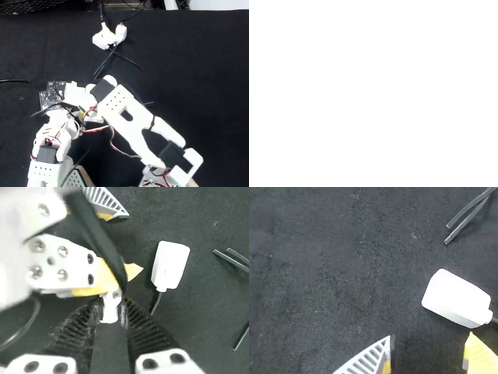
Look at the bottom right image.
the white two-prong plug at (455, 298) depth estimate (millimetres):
174
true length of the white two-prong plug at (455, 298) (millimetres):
56
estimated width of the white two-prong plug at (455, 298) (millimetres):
33
